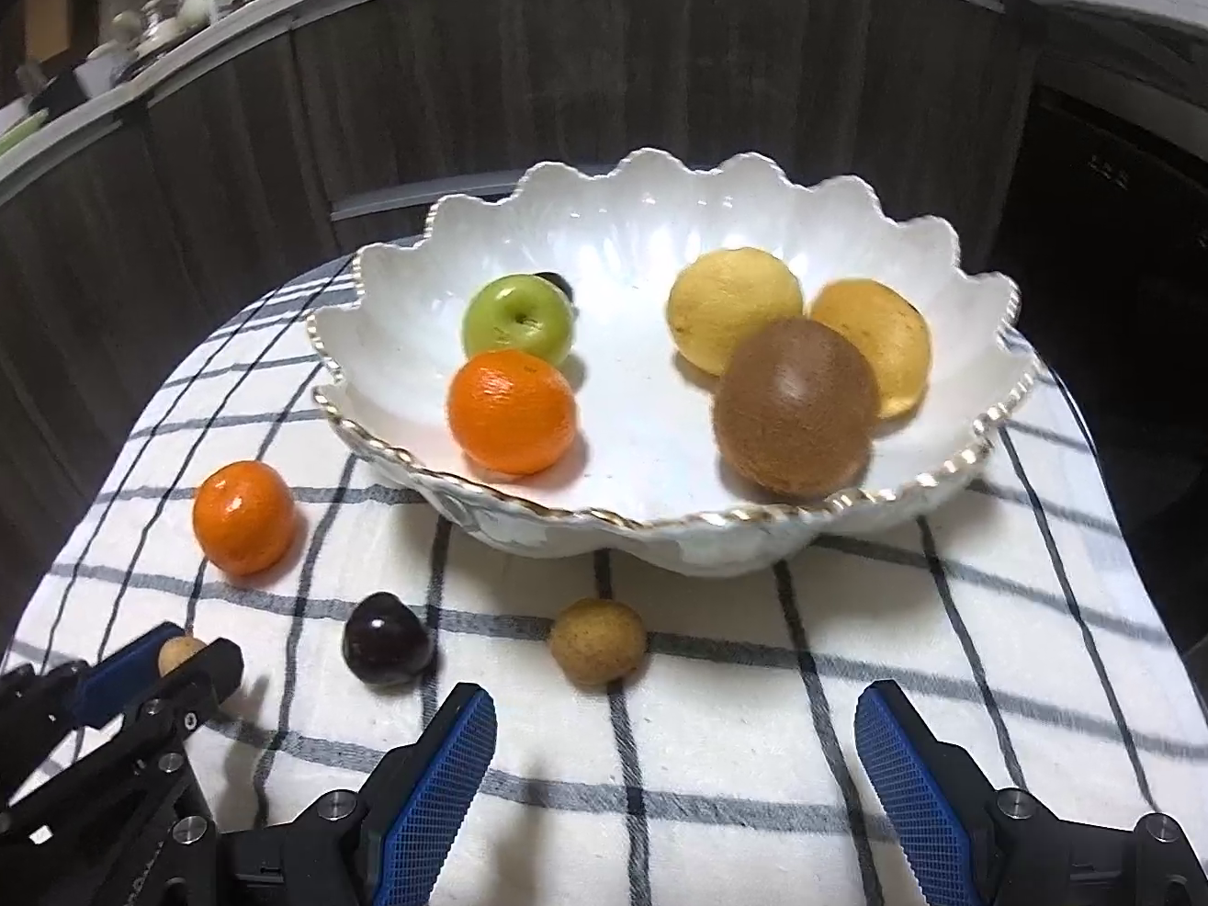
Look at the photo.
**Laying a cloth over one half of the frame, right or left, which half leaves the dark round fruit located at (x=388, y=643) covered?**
Left.

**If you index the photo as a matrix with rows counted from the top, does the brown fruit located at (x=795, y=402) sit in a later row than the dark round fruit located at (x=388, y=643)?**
No.

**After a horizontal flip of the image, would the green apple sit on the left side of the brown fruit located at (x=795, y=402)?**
No.

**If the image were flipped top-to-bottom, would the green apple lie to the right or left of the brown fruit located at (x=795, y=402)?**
Left.

